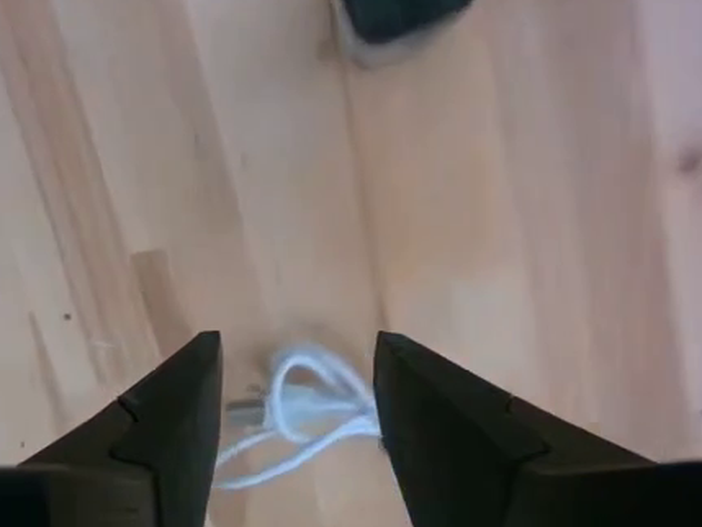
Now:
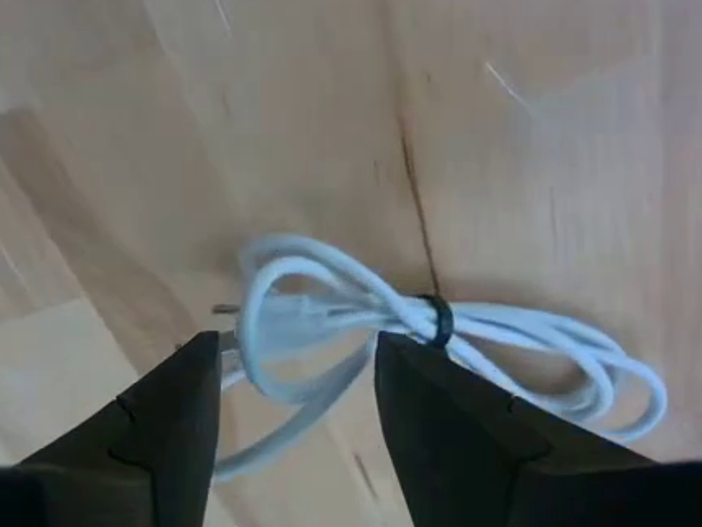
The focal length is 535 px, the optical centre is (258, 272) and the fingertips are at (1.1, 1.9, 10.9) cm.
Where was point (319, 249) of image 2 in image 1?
[322, 353]
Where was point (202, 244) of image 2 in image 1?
[249, 348]
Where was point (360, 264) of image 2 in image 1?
[348, 374]
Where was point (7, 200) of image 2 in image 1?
[132, 304]
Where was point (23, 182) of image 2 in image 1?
[145, 295]
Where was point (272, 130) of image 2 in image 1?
[301, 282]
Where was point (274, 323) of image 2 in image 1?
[289, 398]
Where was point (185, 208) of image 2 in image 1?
[243, 322]
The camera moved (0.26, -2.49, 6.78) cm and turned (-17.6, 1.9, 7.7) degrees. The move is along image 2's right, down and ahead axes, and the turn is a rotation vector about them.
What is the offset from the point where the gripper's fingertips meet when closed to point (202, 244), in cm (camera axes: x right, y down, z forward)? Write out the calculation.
Match in image 1: (249, 348)
Lens distortion: small
Without the rotation = (249, 348) rotated by (17.6, -1.9, -7.7) degrees = (230, 185)
Parallax in y = 185 - 244 = -59 px
Pixels from centre = 185 - 272 = -87 px
Depth = (focal length * move down - pixels from centre * move ahead) / parallax = (535 * (-2.49) - (-87) * 6.78) / (-59) = (-1332.15 - (-589.86)) / (-59) = -742.29 / (-59) = 12.6 cm
Right of the camera = (x - centre x) * depth / focal length = (202 - 258) * 12.6 / 535 = -1.3 cm
Down from the camera = (y - centre y) * depth / focal length = (244 - 272) * 12.6 / 535 = -0.7 cm
From the fingertips = (right, down, depth) - fingertips = (-1.3, -0.7, 12.6) - (1.1, 1.9, 10.9) = (-2.4, -2.6, 1.7) cm
Between the fingers? no
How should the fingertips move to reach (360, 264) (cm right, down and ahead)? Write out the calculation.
Match in image 1: (348, 374)
Lens distortion: small
Without the rotation = (348, 374) rotated by (17.6, -1.9, -7.7) degrees = (331, 197)
Parallax in y = 197 - 264 = -67 px
Pixels from centre = 197 - 272 = -75 px
Depth = (focal length * move down - pixels from centre * move ahead) / parallax = (535 * (-2.49) - (-75) * 6.78) / (-67) = (-1332.15 - (-508.5)) / (-67) = -823.65 / (-67) = 12.3 cm
Right of the camera = (x - centre x) * depth / focal length = (360 - 258) * 12.3 / 535 = 2.3 cm
Down from the camera = (y - centre y) * depth / focal length = (264 - 272) * 12.3 / 535 = -0.2 cm
From the fingertips = (right, down, depth) - fingertips = (2.3, -0.2, 12.3) - (1.1, 1.9, 10.9) = (1.2, -2.1, 1.4) cm
Between the fingers? no
